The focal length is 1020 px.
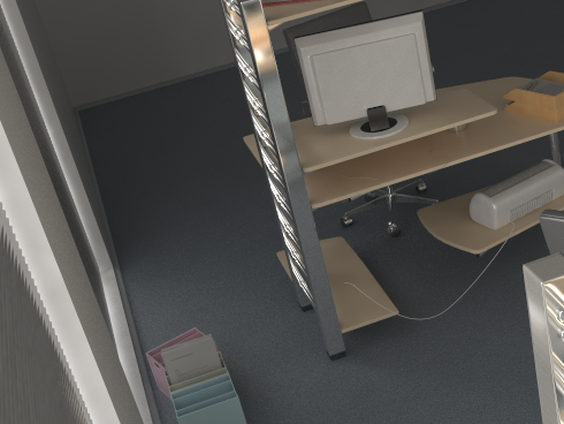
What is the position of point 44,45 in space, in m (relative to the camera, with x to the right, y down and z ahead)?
(-1.49, -1.04, 6.73)

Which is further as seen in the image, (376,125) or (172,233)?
(172,233)

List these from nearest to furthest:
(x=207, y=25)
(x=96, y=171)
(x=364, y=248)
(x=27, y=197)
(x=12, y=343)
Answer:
(x=12, y=343) < (x=27, y=197) < (x=364, y=248) < (x=96, y=171) < (x=207, y=25)

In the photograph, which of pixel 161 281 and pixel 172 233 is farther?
pixel 172 233

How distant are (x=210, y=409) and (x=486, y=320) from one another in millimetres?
1271

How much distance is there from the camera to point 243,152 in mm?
6770

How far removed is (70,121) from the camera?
6.79 m

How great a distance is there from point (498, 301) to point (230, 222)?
6.19ft

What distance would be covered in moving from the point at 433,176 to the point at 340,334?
1750 mm

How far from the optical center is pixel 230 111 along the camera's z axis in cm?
755

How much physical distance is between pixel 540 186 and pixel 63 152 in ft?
7.77

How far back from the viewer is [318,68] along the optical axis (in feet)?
13.5

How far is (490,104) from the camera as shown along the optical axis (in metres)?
4.17

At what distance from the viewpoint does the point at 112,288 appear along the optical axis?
533 cm

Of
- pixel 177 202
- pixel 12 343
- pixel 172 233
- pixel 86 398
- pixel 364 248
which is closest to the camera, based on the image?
pixel 12 343

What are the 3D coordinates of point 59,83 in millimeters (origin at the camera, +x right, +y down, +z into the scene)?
(-1474, -847, 7096)

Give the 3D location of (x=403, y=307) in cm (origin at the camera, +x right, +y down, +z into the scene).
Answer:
(55, 43, 462)

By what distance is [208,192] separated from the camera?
248 inches

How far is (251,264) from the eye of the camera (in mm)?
5335

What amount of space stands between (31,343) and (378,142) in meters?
2.28

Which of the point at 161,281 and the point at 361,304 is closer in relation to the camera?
the point at 361,304

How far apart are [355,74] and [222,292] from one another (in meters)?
1.52

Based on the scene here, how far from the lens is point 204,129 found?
733 centimetres
